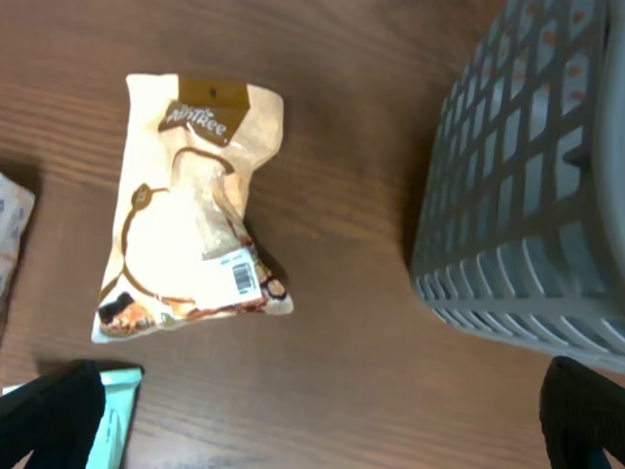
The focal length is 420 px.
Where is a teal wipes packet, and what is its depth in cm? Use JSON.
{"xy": [121, 379], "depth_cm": 31.8}
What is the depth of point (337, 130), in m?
0.402
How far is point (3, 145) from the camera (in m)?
0.355
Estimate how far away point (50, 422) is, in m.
0.077
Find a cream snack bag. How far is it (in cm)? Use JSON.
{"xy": [188, 274], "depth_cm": 32.6}
